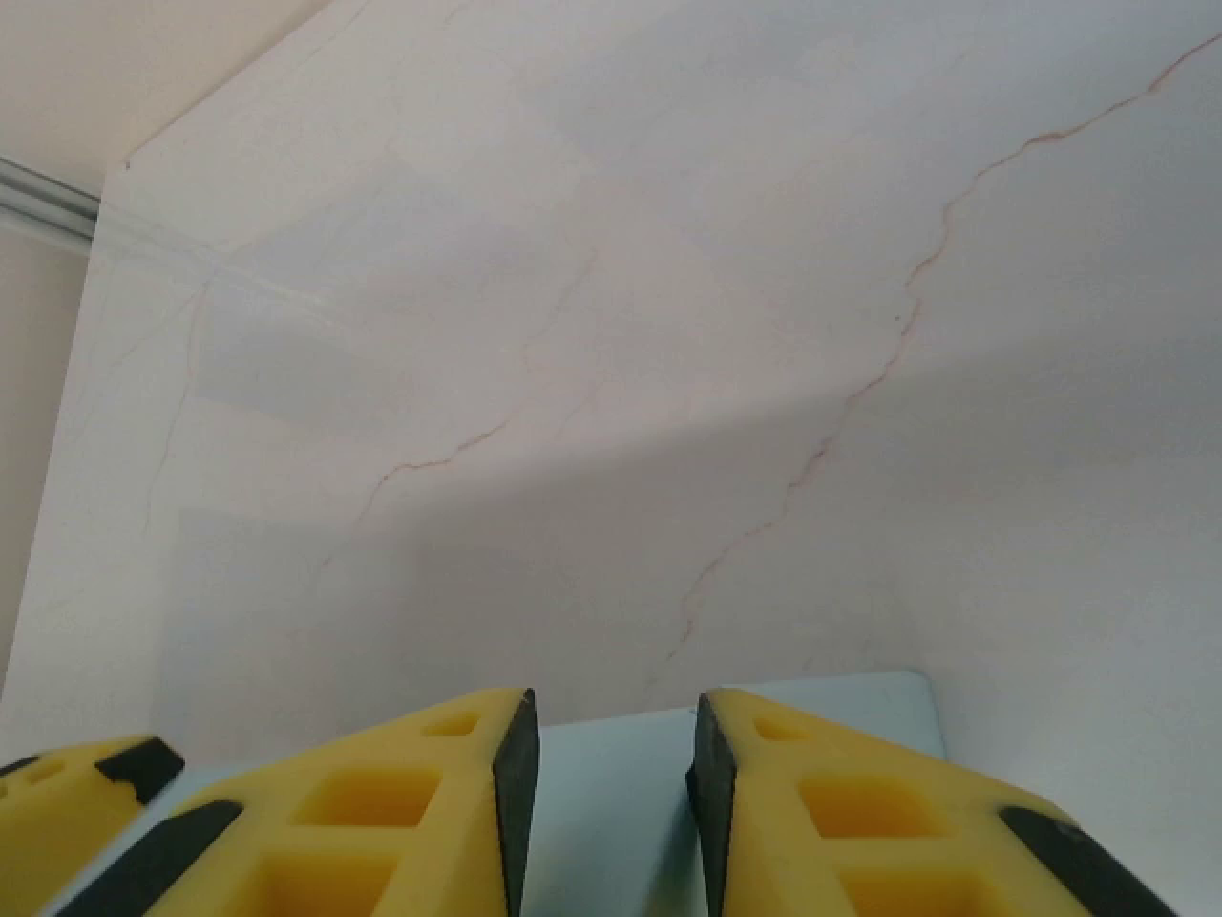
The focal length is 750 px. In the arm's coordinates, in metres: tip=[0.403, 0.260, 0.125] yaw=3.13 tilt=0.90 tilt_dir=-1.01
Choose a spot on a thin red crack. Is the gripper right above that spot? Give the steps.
Thin red crack: pixel (694, 597)
Spot straight below the gripper: (869, 692)
Error right in the image ≈ -0.052 m
Error up in the image ≈ 0.025 m
Image right, in the arm's axes = (cos(yaw), sin(yaw)) = (cos(3.13), sin(3.13)) = (-1.000, 0.012)
Image up, in the arm's axes = (-sin(yaw), cos(yaw)) = (-0.012, -1.000)
Move = error right · image right + error up · image up = -0.052 · (-1.000, 0.012) + 0.025 · (-0.012, -1.000) = (0.052, -0.026) m
Target = tip + move = (0.403, 0.260) + (0.052, -0.026) = (0.455, 0.234) m
Length of the move = √(0.052² + (-0.026)²) = 0.058 m
Lined up (within 0.02 m)? 0.058 ≥ 0.02, so no
